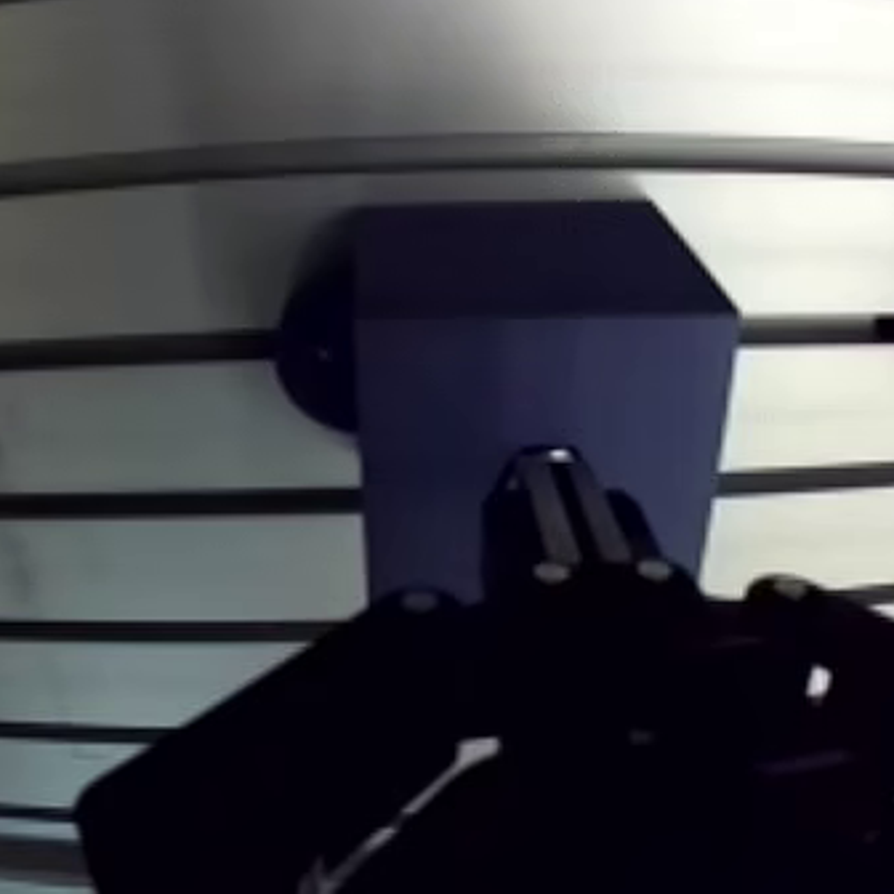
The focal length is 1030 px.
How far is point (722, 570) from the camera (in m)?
0.306
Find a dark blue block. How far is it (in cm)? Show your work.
Pixel: (546, 312)
Opposite edges: (360, 406), (727, 389)
Span in pixels = sqrt((727 - 360)^2 + (406 - 389)^2) = 367 px
Physical span ≈ 7.3 cm
Depth = focal length * physical span / span in pixels = 1030 * 7.3 / 367 = 20.5 cm
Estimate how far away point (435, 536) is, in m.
0.211
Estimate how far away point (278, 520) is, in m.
0.296
